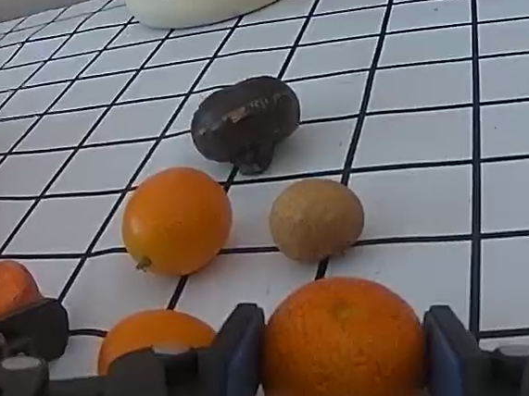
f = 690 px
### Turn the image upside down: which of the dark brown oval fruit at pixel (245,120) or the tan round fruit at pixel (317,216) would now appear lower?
the dark brown oval fruit

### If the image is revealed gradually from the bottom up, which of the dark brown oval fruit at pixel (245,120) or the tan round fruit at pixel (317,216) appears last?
the dark brown oval fruit

